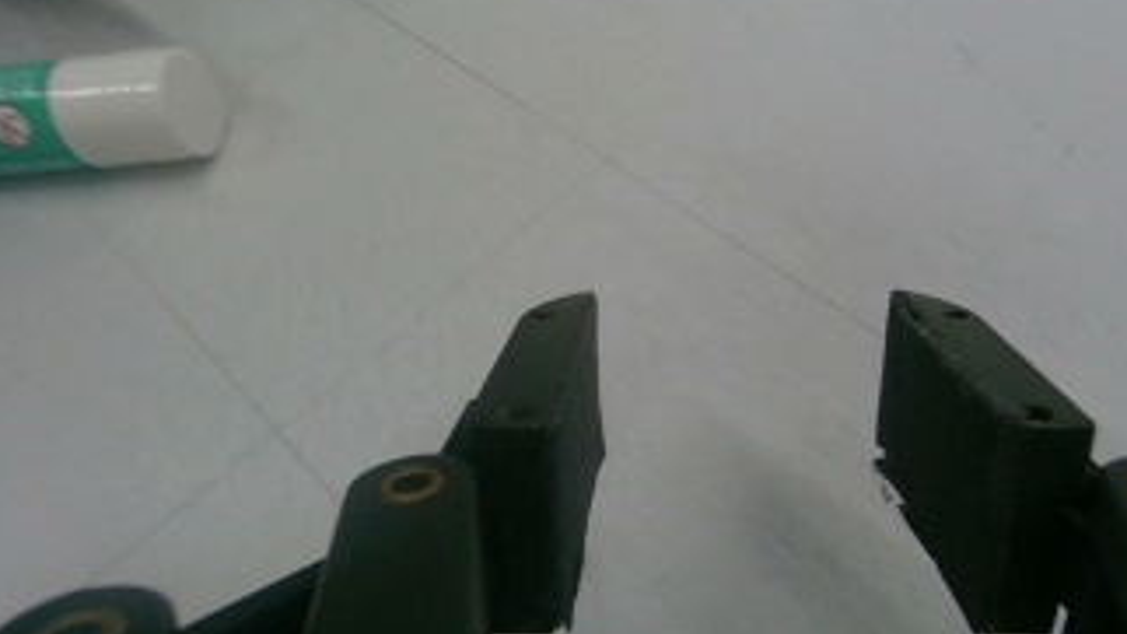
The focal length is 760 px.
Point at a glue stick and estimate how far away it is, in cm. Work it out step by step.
Location: (75, 110)
Edge pixels: (69, 61), (80, 166)
Size in pixels = √((80 − 69)² + (166 − 61)²) = 106 px
Physical size ≈ 2.3 cm
Distance = focal length × physical size / size in pixels = 760 × 2.3 / 106 = 16.5 cm
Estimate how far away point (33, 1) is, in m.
0.232
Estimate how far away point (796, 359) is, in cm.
15.2
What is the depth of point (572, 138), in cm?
18.7
